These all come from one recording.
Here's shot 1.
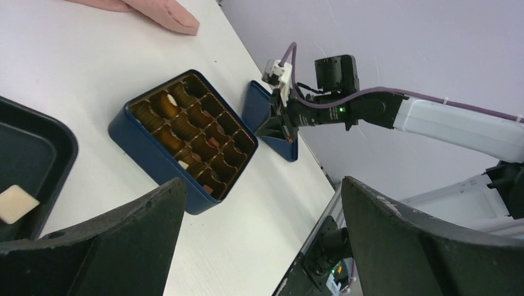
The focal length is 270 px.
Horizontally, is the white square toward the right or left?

Left.

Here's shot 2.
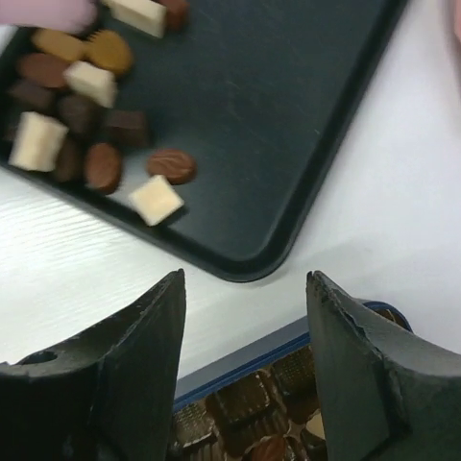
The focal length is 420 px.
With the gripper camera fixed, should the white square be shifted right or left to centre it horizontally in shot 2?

Right.

